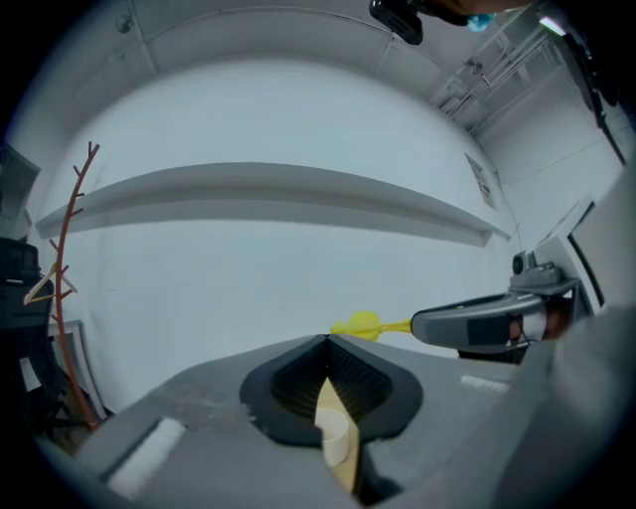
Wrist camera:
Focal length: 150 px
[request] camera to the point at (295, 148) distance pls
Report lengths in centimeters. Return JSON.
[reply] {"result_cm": 50.0}
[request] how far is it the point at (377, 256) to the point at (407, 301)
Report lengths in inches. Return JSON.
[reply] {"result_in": 11.9}
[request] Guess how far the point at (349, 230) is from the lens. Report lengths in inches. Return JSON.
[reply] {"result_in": 26.7}
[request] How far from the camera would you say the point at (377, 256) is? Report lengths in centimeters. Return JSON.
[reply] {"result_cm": 69.7}
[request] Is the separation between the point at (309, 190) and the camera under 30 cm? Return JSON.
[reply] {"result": false}
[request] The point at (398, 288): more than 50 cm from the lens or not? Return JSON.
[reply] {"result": true}
